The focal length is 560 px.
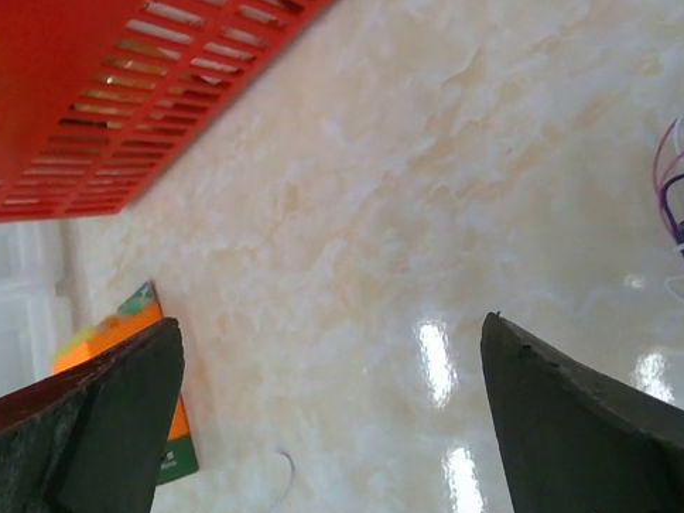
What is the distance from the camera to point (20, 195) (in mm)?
399

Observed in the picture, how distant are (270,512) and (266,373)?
0.308 feet

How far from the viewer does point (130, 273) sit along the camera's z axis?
49.7 centimetres

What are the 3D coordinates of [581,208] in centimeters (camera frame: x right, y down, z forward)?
(10.6, -2.1, 24.3)

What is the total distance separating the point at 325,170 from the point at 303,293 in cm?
7.9

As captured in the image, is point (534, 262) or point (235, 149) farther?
point (235, 149)

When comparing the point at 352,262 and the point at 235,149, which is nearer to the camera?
the point at 352,262

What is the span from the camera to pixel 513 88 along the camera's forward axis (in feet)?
0.863

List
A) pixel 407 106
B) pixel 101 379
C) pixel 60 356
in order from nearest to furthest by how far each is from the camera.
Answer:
pixel 101 379 < pixel 407 106 < pixel 60 356

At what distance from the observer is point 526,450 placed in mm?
113

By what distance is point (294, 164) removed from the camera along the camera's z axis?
36.1 centimetres

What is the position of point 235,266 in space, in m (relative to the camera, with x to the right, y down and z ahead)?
(-0.077, 0.007, 0.400)

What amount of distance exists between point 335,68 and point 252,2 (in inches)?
2.48

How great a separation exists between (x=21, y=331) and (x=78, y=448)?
61.0 centimetres

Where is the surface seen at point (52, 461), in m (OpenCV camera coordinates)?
(-0.042, 0.030, 0.080)

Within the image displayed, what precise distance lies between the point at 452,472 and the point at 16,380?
553 millimetres

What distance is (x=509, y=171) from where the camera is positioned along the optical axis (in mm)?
265

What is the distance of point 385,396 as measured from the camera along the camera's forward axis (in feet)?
1.025

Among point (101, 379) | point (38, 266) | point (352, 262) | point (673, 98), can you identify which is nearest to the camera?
point (101, 379)

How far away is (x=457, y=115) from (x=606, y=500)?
0.231 metres

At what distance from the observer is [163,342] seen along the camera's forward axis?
128 millimetres

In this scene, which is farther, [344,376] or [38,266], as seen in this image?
[38,266]

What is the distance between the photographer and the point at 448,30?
286 mm
